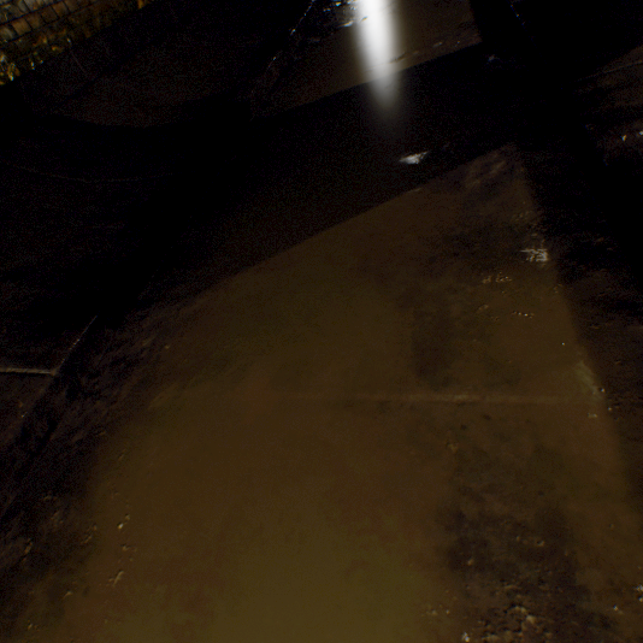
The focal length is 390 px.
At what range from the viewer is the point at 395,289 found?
1202 mm

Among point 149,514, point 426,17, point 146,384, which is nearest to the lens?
point 149,514

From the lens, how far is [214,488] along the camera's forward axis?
949 mm

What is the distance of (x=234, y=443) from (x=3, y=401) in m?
0.81

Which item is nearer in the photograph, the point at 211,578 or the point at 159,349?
the point at 211,578

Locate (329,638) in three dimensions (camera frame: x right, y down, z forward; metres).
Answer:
(0.01, 0.56, 0.71)

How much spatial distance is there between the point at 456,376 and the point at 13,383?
1.37 meters

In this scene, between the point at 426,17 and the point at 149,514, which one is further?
the point at 426,17

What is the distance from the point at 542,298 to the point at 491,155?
760 mm

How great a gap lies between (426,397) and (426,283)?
15.1 inches

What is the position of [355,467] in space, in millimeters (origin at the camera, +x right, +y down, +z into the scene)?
(74, 326, 889)

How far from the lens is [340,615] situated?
728mm

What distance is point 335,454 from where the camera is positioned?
921mm

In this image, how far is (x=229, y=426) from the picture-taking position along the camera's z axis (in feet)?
3.44

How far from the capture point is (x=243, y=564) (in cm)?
82

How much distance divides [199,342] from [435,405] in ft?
2.58

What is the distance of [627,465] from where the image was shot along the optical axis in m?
0.76

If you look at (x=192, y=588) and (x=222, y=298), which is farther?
(x=222, y=298)

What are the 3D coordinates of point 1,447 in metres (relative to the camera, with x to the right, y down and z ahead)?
(-0.92, 0.36, 1.07)

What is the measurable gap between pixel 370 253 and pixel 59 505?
1.19 meters

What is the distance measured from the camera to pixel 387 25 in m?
3.15

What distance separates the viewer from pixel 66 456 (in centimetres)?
114

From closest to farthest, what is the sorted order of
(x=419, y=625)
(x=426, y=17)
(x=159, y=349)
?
(x=419, y=625) → (x=159, y=349) → (x=426, y=17)
